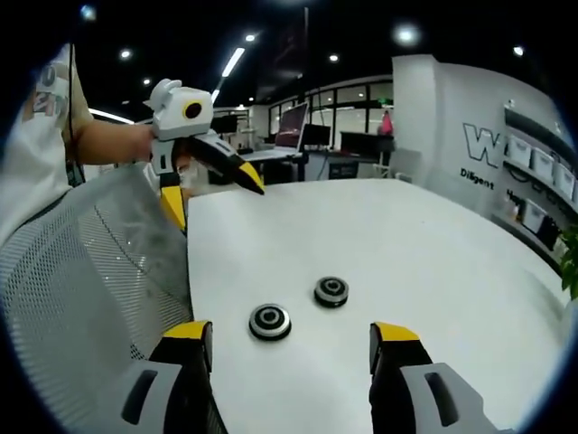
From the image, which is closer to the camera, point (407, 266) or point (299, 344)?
point (299, 344)

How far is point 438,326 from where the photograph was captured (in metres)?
0.169

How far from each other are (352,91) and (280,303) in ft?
12.955

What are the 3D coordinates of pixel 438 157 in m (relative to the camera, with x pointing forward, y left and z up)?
(1.492, -1.569, 0.761)

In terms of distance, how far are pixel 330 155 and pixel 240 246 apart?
6.366ft

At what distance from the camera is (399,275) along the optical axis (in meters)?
0.265

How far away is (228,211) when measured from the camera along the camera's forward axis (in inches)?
18.10

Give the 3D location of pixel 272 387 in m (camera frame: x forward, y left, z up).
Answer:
(0.128, 0.017, -0.142)

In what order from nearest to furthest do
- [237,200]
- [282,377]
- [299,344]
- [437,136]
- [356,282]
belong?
1. [282,377]
2. [299,344]
3. [356,282]
4. [237,200]
5. [437,136]

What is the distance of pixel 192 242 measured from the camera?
32.9 centimetres

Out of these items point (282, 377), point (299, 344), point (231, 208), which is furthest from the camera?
point (231, 208)

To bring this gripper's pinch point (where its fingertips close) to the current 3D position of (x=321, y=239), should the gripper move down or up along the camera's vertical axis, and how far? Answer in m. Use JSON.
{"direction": "up", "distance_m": 0.043}

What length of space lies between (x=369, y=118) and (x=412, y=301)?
3466 millimetres

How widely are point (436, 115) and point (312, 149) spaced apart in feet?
5.387

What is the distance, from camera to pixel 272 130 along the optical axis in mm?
4350

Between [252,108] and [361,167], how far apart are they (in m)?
3.478

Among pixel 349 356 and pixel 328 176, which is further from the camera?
pixel 328 176

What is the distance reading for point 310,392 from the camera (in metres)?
0.123

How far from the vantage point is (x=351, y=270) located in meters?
0.278

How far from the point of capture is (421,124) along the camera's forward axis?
1.537 m

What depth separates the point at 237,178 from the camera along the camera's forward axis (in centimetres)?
22.5

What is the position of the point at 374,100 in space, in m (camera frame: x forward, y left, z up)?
(2.537, -1.432, 2.216)

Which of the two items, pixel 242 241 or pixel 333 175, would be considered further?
pixel 333 175

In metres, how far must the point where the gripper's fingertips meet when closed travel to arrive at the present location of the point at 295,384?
0.079

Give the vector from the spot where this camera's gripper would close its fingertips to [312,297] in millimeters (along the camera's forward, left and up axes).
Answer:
(105, -23, -25)

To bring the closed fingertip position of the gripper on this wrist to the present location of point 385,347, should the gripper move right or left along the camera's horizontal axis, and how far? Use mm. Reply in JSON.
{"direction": "right", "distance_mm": 40}

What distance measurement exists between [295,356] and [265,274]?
0.130m
